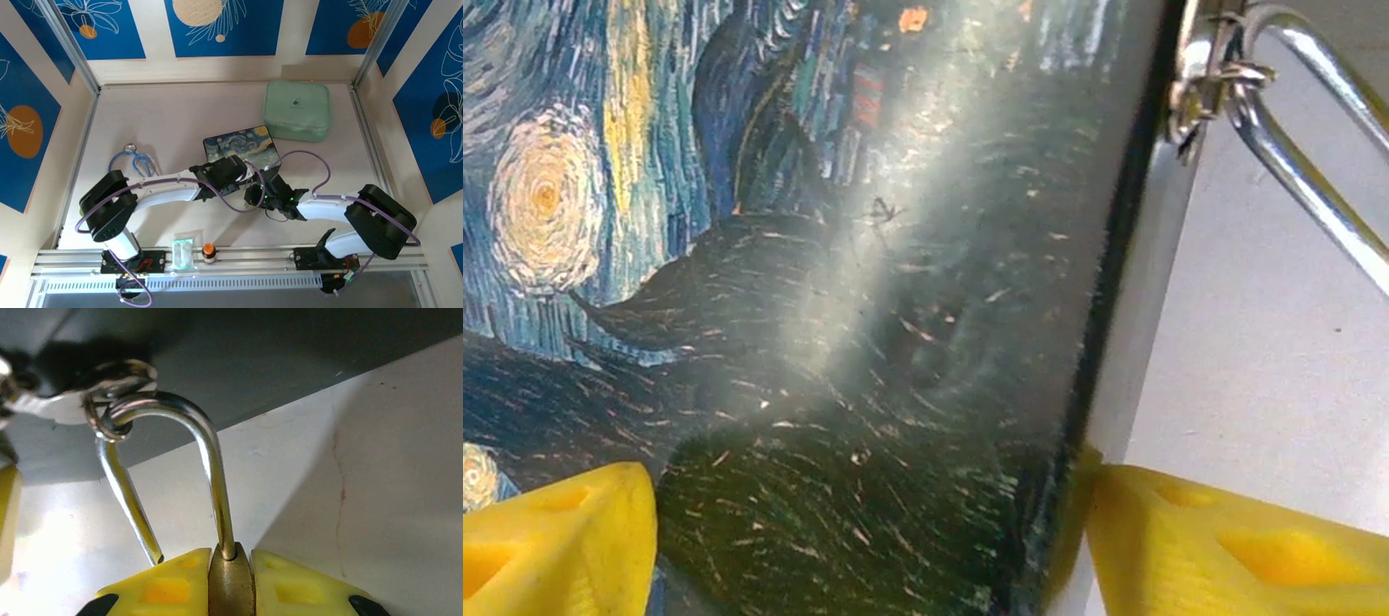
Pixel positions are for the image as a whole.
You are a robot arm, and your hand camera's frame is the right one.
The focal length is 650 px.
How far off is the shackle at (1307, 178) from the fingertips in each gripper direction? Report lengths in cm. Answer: 8.4 cm to the right, 3.3 cm up, 5.0 cm forward
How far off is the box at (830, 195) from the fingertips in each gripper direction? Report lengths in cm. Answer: 0.5 cm to the left, 4.6 cm up, 0.3 cm forward
